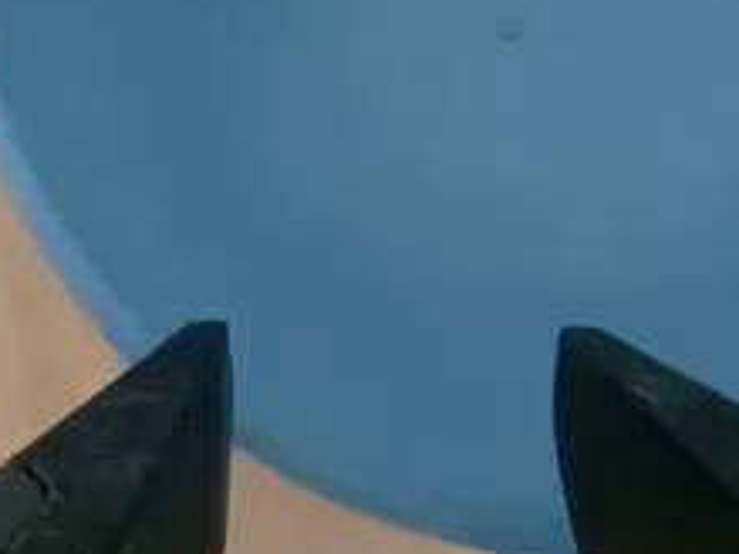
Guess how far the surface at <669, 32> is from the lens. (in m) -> 0.179 m.
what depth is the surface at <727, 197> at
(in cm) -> 17.4 cm.
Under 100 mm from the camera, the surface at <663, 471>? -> Yes.
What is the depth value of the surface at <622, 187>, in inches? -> 7.0 in.
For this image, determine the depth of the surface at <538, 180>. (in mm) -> 178 mm.
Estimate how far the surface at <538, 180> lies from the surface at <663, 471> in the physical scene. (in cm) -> 9.8 cm.
